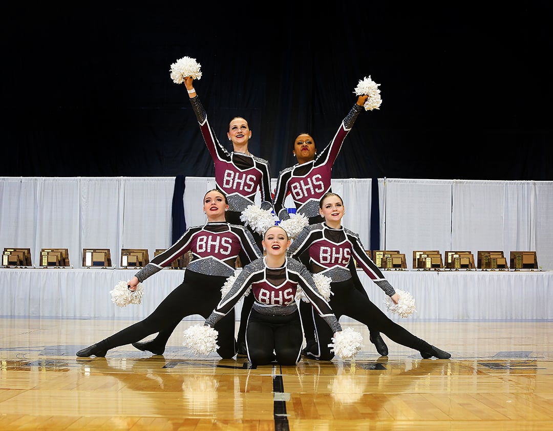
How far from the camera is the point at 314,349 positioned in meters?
4.62

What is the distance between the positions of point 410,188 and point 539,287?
259 cm

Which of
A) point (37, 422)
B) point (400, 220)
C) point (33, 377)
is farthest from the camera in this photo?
point (400, 220)

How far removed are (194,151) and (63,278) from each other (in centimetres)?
338

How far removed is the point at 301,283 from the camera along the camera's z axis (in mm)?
4160

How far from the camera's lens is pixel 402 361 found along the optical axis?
4.38 m

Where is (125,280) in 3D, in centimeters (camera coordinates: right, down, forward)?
(-204, 87, 817)

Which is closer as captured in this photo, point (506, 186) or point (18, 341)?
point (18, 341)

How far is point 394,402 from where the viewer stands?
2.87 metres

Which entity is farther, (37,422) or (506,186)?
(506,186)

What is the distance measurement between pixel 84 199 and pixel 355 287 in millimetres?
6543

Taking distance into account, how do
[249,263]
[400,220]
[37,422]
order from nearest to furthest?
[37,422]
[249,263]
[400,220]

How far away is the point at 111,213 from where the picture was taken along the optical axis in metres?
10.1

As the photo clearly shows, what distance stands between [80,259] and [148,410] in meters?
7.88

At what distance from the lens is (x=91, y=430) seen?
229 cm

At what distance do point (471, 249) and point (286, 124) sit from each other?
3.73 metres

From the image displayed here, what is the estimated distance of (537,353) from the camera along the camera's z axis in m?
4.85

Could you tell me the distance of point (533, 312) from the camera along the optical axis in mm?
8227

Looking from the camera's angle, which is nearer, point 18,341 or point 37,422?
point 37,422

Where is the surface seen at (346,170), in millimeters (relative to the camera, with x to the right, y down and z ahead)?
(1195, -769, 10281)

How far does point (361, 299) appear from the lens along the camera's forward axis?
4586mm

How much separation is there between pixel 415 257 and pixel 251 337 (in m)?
4.95

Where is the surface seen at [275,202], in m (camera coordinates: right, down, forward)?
(-0.01, -0.11, 4.97)
